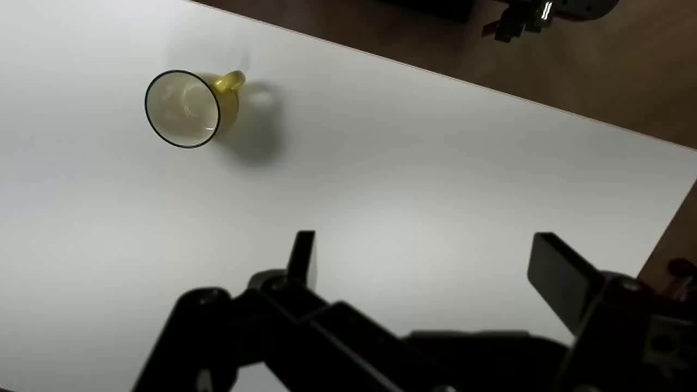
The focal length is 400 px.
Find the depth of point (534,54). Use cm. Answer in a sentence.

It's 122.7 centimetres away.

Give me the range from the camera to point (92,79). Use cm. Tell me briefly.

Depth: 59.2 centimetres.

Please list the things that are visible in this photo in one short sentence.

The photo shows a yellow mug, a white tabletop, a black gripper, a brown floor and some dark objects beyond the table.

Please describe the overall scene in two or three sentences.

A white table occupies most of the view, with a yellow, dark-rimmed mug resting on it toward the upper left. The two black jaws of a gripper extend into the picture from the bottom. Beyond the table's edges, a brown floor and a few dark objects can be seen.

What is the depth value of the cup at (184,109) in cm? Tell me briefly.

58.9 centimetres.

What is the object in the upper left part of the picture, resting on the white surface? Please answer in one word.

Mug

